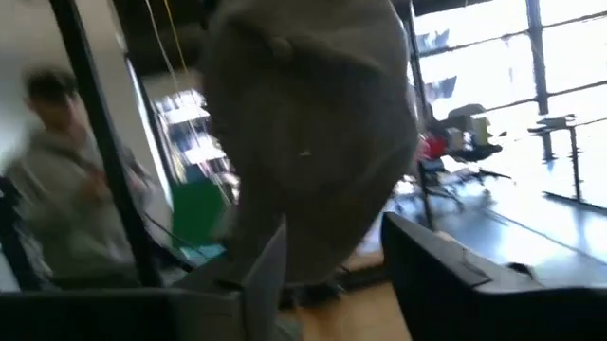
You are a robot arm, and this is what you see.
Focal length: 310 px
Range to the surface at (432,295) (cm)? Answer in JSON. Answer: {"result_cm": 7.1}
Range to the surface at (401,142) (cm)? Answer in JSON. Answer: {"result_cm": 13.0}
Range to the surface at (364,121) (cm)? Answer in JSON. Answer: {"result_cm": 12.8}
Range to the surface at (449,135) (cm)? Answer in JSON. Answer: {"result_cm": 284.0}
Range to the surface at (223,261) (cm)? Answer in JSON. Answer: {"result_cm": 6.7}
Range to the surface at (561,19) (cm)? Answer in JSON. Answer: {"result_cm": 332.8}
